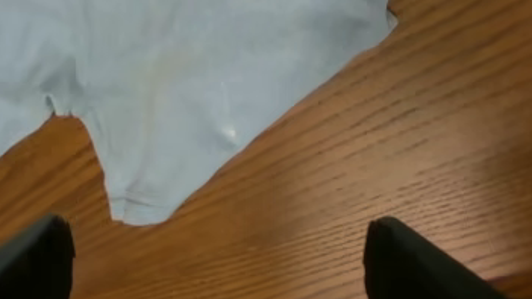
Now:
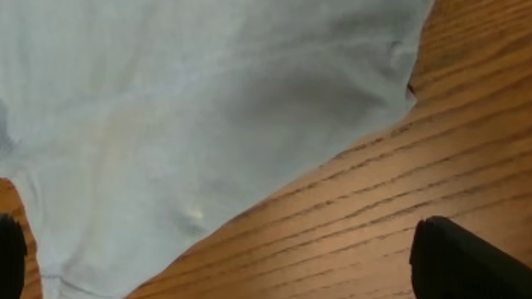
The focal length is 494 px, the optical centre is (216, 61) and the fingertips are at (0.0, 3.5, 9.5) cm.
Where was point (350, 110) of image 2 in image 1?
[344, 33]
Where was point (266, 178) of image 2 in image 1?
[282, 97]
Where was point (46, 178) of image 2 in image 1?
[109, 115]
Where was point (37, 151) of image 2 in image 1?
[101, 91]
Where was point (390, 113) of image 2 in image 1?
[375, 32]
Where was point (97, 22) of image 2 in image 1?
out of view
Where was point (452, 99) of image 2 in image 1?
[426, 19]
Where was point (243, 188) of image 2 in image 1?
[264, 107]
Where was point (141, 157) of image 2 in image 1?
[183, 89]
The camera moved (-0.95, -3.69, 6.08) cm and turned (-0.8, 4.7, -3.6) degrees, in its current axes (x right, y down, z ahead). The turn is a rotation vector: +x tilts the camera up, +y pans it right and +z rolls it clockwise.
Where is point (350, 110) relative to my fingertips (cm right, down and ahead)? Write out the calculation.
Same point in image 1: (344, 33)
Lens distortion: small
Corrected for the turn = (344, 33) rotated by (0.8, -4.7, 3.6) degrees = (303, 33)
Shift in y = 33 - 110 = -77 px
Pixels from centre = 33 - 61 = -28 px
Depth = (focal length × move down - pixels from centre × move ahead) / shift = (494 × (-3.69) - (-28) × 6.08) / (-77) = (-1822.86 - (-170.24)) / (-77) = -1652.62 / (-77) = 21.5 cm
Right of the camera = (x - centre x) × depth / focal length = (350 - 216) × 21.5 / 494 = 5.8 cm
Down from the camera = (y - centre y) × depth / focal length = (110 - 61) × 21.5 / 494 = 2.1 cm
From the fingertips = (right, down, depth) - fingertips = (5.8, 2.1, 21.5) - (0.0, 3.5, 9.5) = (5.8, -1.4, 12.0) cm
Is that point where the fingertips would close? no
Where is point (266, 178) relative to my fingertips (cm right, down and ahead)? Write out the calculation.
Same point in image 1: (282, 97)
Lens distortion: small
Corrected for the turn = (282, 97) rotated by (0.8, -4.7, 3.6) degrees = (239, 93)
Shift in y = 93 - 178 = -85 px
Pixels from centre = 93 - 61 = 32 px
Depth = (focal length × move down - pixels from centre × move ahead) / shift = (494 × (-3.69) - 32 × 6.08) / (-85) = (-1822.86 - 194.56) / (-85) = -2017.42 / (-85) = 23.7 cm
Right of the camera = (x - centre x) × depth / focal length = (266 - 216) × 23.7 / 494 = 2.4 cm
Down from the camera = (y - centre y) × depth / focal length = (178 - 61) × 23.7 / 494 = 5.6 cm
From the fingertips = (right, down, depth) - fingertips = (2.4, 5.6, 23.7) - (0.0, 3.5, 9.5) = (2.4, 2.1, 14.2) cm
Is that point where the fingertips would close? no
